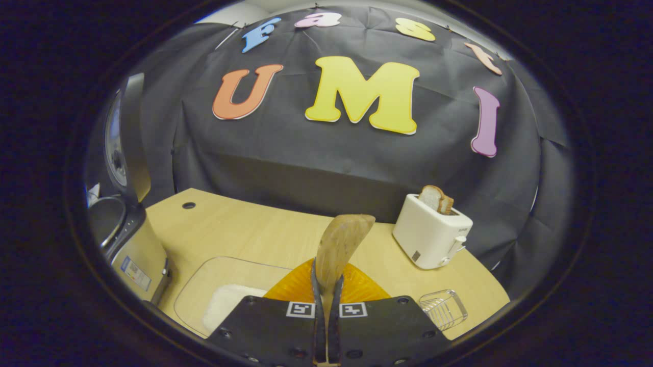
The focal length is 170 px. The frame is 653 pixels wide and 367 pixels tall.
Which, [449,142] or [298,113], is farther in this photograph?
[298,113]

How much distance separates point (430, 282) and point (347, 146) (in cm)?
48.5

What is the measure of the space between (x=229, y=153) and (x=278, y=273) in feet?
1.804

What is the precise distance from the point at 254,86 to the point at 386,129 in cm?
54.3

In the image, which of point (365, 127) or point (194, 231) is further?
point (365, 127)

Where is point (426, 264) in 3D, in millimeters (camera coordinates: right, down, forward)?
(244, 175, 315)

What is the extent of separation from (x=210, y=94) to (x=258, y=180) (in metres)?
0.580

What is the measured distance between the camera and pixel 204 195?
0.574 m

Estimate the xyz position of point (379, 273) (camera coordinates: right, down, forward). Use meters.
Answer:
(0.119, 0.182, 0.313)

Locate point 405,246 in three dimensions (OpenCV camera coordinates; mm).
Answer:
(223, 147, 401)

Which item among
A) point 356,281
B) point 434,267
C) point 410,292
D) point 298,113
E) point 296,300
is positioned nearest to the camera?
point 296,300

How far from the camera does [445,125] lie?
377mm

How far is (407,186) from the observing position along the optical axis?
49.0 centimetres

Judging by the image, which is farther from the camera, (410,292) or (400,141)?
(400,141)

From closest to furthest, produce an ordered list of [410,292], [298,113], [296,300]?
[296,300], [410,292], [298,113]

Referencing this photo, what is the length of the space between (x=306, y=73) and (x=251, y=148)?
383 mm

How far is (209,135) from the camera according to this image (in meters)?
0.563

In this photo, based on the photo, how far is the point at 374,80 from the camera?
0.397 metres

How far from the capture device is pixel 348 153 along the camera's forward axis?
498mm

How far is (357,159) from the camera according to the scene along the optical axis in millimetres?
497

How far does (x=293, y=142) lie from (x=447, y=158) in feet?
1.677

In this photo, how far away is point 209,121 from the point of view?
54.2 cm

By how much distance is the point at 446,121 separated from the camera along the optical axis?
371mm
